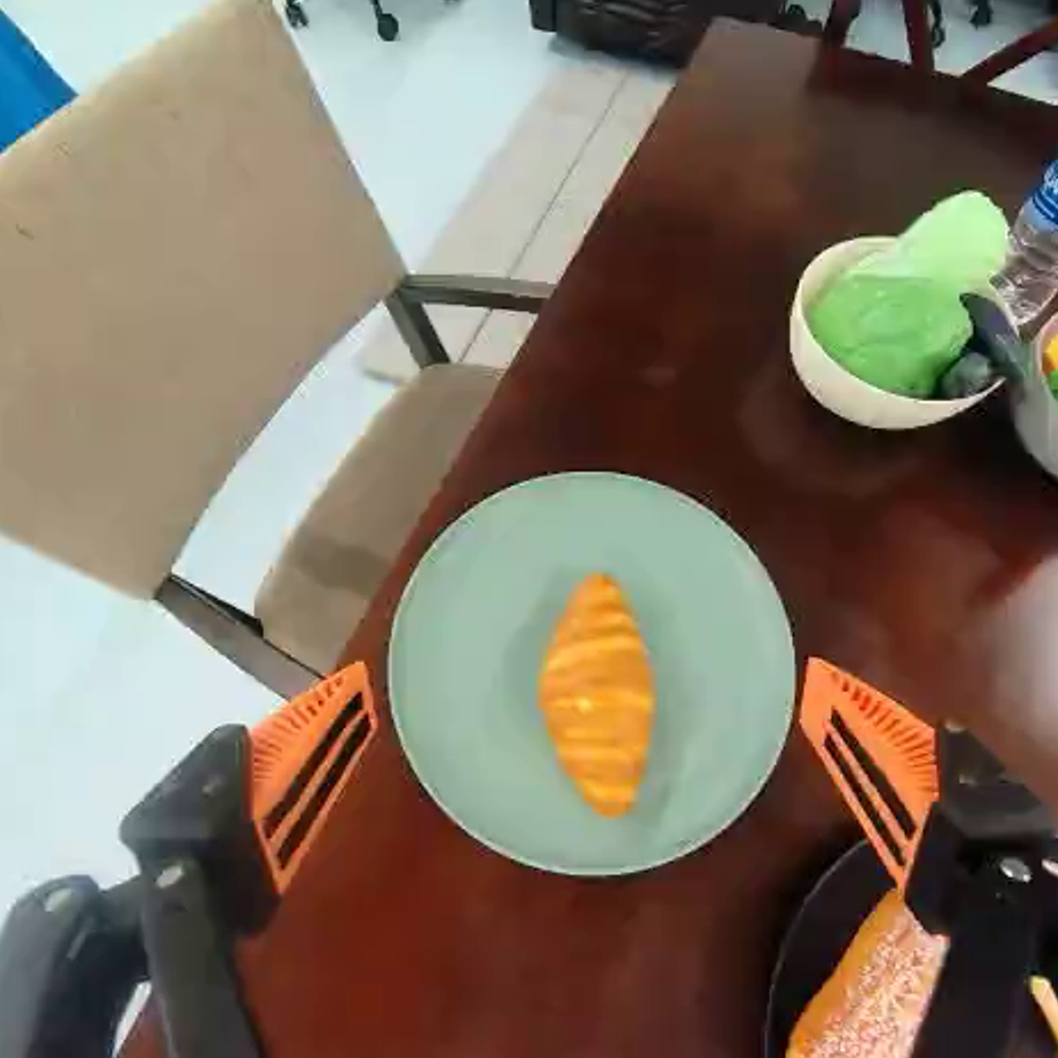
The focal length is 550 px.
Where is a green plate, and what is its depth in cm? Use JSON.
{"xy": [461, 761], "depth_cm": 33.3}
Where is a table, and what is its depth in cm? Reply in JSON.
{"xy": [740, 271], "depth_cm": 52.1}
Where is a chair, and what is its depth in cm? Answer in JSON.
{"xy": [85, 342], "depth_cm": 43.9}
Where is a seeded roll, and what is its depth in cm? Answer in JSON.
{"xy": [866, 1001], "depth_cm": 25.1}
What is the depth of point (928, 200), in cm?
57.2
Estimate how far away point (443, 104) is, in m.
1.92
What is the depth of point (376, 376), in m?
1.40
